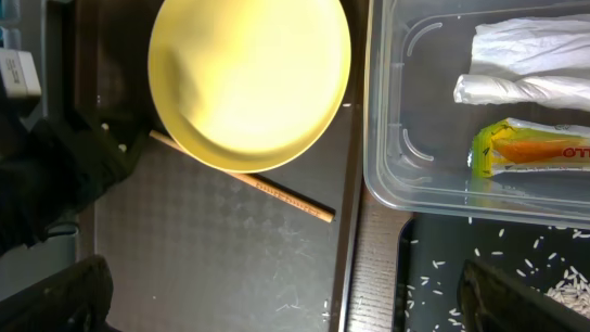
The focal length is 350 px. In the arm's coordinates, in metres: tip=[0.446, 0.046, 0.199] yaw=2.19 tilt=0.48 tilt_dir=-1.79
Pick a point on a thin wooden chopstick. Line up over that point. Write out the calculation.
Thin wooden chopstick: pixel (247, 178)
Going straight down, the gripper lands at: (363, 183)
Gap right in the image ≈ -0.103 m
Gap up in the image ≈ 0.000 m
Image right, in the arm's axes = (cos(yaw), sin(yaw)) = (cos(2.19), sin(2.19)) = (-0.580, 0.814)
Image up, in the arm's axes = (-sin(yaw), cos(yaw)) = (-0.814, -0.580)
Move = gap right × image right + gap up × image up = -0.103 × (-0.580, 0.814) + 0.000 × (-0.814, -0.580) = (0.060, -0.084) m
Target = tip + move = (0.446, 0.046) + (0.060, -0.084) = (0.506, -0.038) m
Length of the move = √(0.060² + (-0.084)²) = 0.103 m
Already lined up (within 0.02 m)? 0.103 ≥ 0.02, so no
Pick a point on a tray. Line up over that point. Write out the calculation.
Tray: pixel (231, 265)
Going straight down, the gripper lands at: (363, 183)
Gap right in the image ≈ -0.122 m
Gap up in the image ≈ -0.085 m
Image right, in the arm's axes = (cos(yaw), sin(yaw)) = (cos(2.19), sin(2.19)) = (-0.580, 0.814)
Image up, in the arm's axes = (-sin(yaw), cos(yaw)) = (-0.814, -0.580)
Move = gap right × image right + gap up × image up = -0.122 × (-0.580, 0.814) + (-0.085) × (-0.814, -0.580) = (0.140, -0.050) m
Target = tip + move = (0.446, 0.046) + (0.140, -0.050) = (0.586, -0.004) m
Length of the move = √(0.140² + (-0.050)²) = 0.149 m
Already lined up (within 0.02 m)? 0.149 ≥ 0.02, so no
